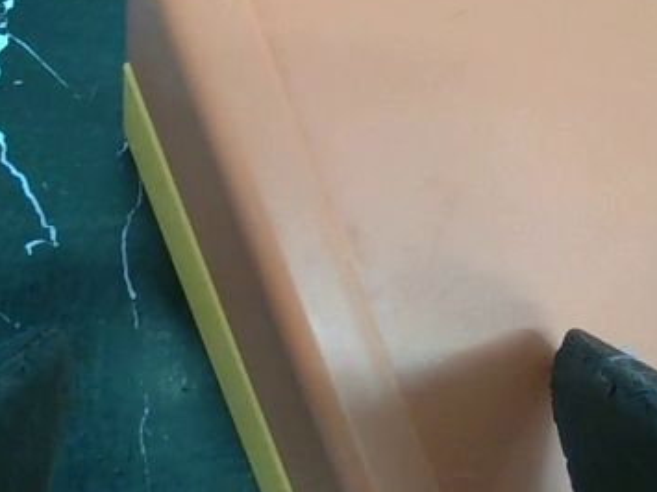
In this picture, how far from the camera is the point at x=533, y=311? No need to be exact.
roughly 149 mm
How far is the point at x=635, y=415 from me, looking through this camera? No need to be exact.
roughly 111 mm
How distant is the point at x=28, y=15 from the point at x=635, y=415? No need to be exact.
roughly 243 mm
